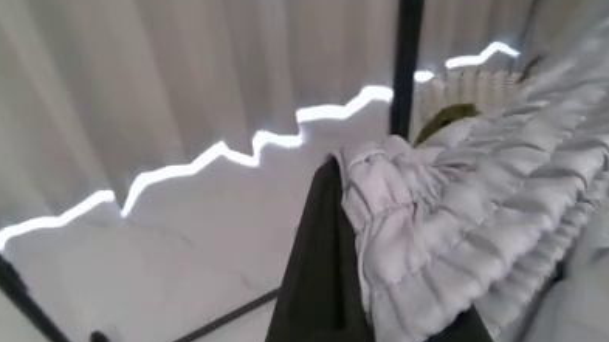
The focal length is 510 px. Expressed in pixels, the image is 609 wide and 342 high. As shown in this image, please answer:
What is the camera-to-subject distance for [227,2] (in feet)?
4.431

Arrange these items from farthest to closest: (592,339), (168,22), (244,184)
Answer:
(244,184) → (168,22) → (592,339)

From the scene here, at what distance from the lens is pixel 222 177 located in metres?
1.594

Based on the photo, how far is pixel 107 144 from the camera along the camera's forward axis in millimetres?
1429

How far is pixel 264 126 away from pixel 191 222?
0.406 meters

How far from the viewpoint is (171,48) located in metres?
1.365

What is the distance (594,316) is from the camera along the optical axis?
1.177 meters

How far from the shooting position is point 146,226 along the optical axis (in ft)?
4.791

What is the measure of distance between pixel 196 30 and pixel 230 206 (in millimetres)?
509

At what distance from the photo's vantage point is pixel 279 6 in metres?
1.421

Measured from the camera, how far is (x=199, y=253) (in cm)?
138.4

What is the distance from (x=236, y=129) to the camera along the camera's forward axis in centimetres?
158.8

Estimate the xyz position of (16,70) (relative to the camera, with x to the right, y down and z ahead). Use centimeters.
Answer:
(-68.4, -23.8, 120.8)

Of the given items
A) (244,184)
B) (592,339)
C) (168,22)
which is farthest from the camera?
(244,184)

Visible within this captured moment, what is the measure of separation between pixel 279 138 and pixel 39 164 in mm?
721

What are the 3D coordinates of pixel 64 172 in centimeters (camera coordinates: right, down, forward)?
(-67.6, 0.6, 142.8)

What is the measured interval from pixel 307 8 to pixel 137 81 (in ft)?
1.739

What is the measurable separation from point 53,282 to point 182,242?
1.147 ft

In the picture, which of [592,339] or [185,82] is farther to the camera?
[185,82]

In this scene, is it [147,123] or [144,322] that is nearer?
[144,322]

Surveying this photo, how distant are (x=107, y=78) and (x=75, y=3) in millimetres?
208

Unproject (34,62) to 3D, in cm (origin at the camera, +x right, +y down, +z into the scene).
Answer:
(-64.2, -25.8, 121.3)

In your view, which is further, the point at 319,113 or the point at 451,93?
the point at 319,113
